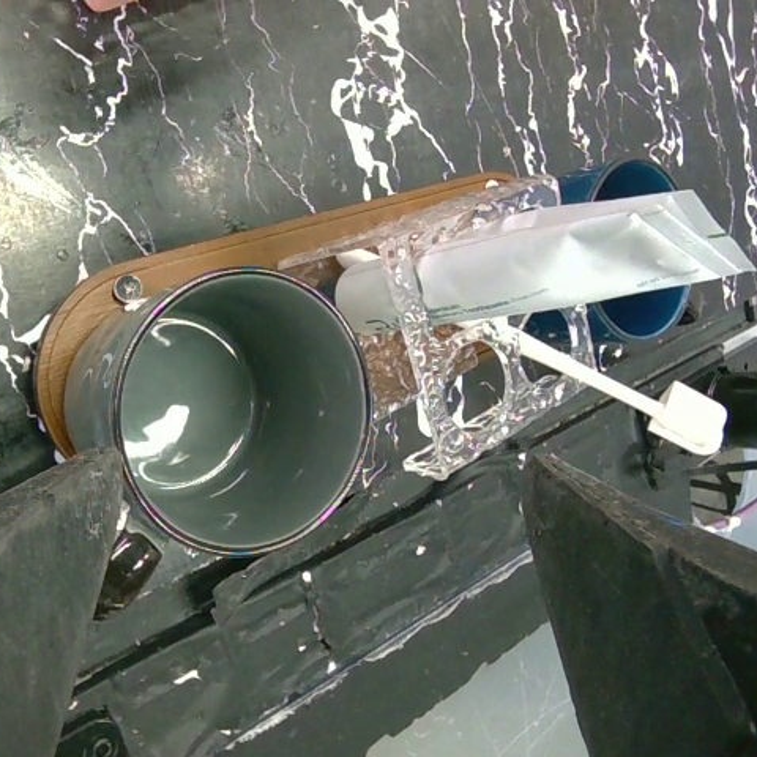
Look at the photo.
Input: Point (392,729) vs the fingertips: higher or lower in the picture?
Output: lower
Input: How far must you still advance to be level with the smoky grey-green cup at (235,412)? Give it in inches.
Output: 3.8 inches
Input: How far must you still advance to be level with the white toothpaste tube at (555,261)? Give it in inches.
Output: 3.2 inches
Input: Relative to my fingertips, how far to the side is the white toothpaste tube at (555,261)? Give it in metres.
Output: 0.071 metres right
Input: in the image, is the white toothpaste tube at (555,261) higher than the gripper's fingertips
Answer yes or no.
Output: yes
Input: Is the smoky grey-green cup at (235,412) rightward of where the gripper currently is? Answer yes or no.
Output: no
